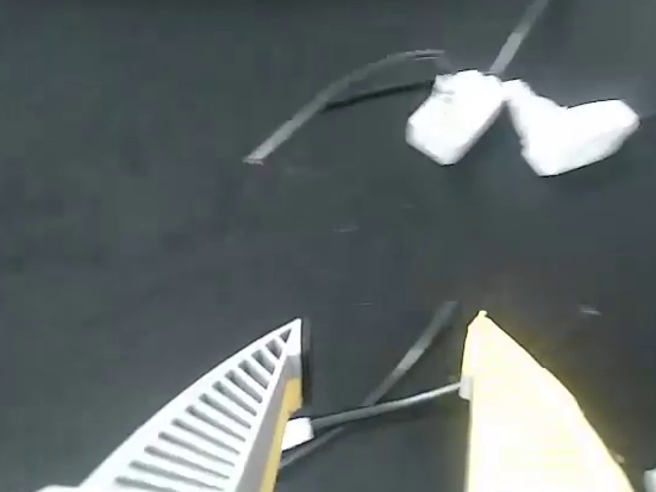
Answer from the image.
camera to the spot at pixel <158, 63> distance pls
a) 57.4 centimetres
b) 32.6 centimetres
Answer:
b
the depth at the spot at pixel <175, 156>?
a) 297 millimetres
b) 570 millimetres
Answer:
a
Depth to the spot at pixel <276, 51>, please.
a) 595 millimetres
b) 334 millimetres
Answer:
b
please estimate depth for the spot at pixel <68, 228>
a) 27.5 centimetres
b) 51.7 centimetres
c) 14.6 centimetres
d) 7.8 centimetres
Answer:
a
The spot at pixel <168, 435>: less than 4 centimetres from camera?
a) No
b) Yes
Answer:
a
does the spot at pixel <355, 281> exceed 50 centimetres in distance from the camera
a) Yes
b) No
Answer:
b
